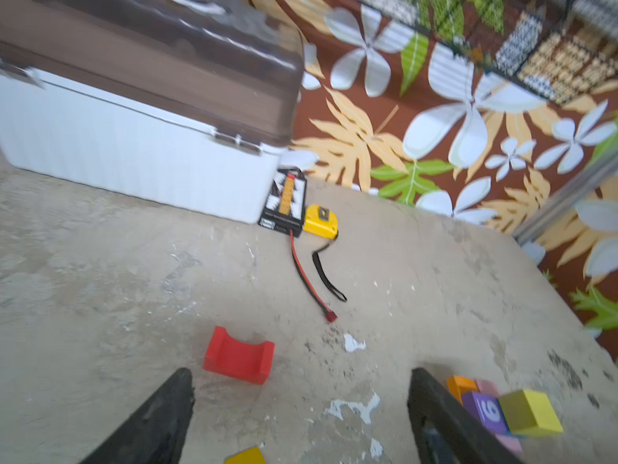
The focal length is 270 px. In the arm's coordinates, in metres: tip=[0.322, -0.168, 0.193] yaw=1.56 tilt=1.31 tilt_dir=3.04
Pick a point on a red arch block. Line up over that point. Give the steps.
Red arch block: pixel (239, 355)
Spot straight below the gripper: below the picture
Error right in the picture ≈ -0.001 m
Error up in the picture ≈ 0.084 m
Picture right, in the arm's axes = (cos(yaw), sin(yaw)) = (cos(1.56), sin(1.56)) = (0.011, 1.000)
Picture up, in the arm's axes = (-sin(yaw), cos(yaw)) = (-1.000, 0.011)
Move = error right × picture right + error up × picture up = -0.001 × (0.011, 1.000) + 0.084 × (-1.000, 0.011) = (-0.084, 0.000) m
New position = tip + move = (0.322, -0.168) + (-0.084, 0.000) = (0.238, -0.168) m
Distance to move = √((-0.084)² + 0.000²) = 0.084 m
Lined up before moving (within 0.02 m)? 0.084 ≥ 0.02, so no
